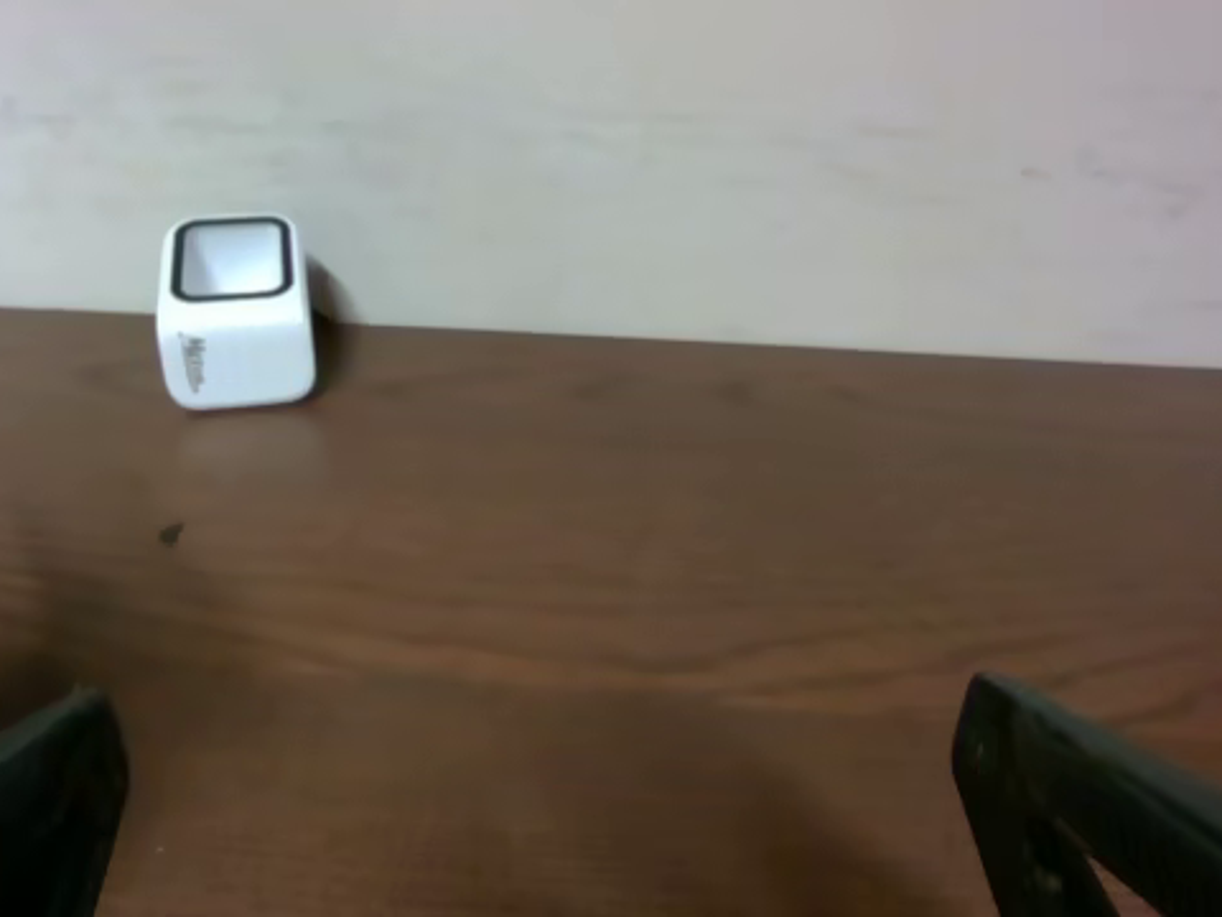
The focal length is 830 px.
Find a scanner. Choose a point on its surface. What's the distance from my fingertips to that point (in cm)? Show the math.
Where the fingertips would meet: at (522, 758), depth ≈ 9.5 cm
Scanner: at (238, 312), depth ≈ 46.6 cm
Ahead = object depth - fingertip depth = 46.6 - 9.5 = 37.1 cm
Right of the fingertips ≈ -16.2 cm
Down from the fingertips ≈ -11.6 cm
Total distance = √(ahead² + right² + down²) = √(37.1² + (-16.2)² + (-11.6)²) = 42.1 cm
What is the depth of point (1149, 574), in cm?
38.4
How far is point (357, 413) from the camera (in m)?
0.493
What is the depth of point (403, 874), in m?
0.252
